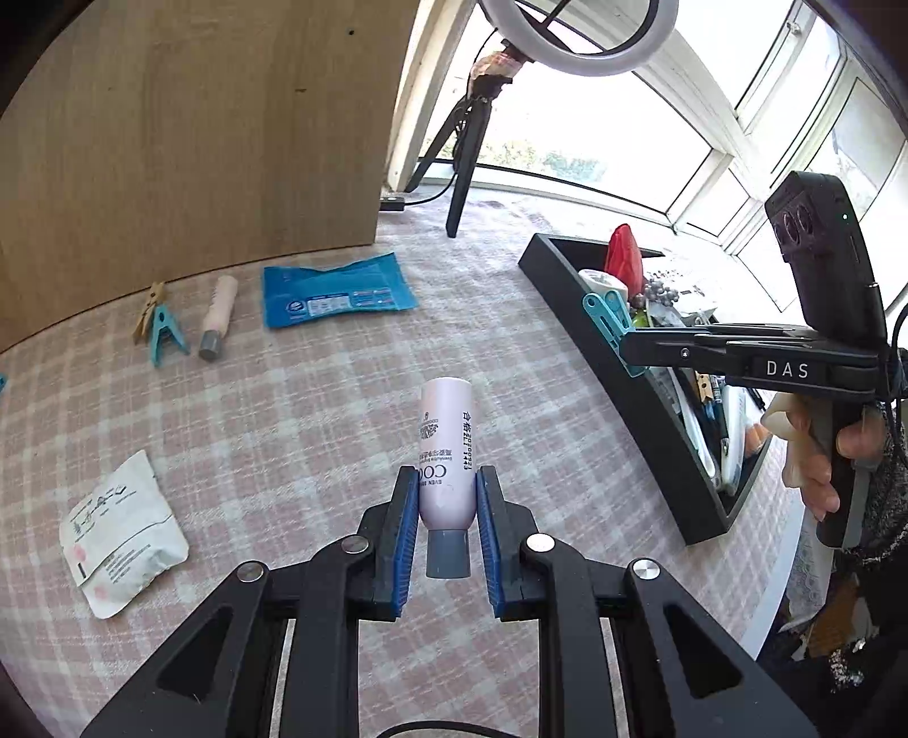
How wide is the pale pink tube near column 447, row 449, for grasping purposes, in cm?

1.9 centimetres.

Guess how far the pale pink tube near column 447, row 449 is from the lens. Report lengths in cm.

11.3 centimetres.

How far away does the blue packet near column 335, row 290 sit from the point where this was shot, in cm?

26.6 centimetres.

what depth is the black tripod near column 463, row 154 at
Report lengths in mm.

308 millimetres.

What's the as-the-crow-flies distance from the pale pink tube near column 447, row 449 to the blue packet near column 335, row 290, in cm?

20.4 centimetres.

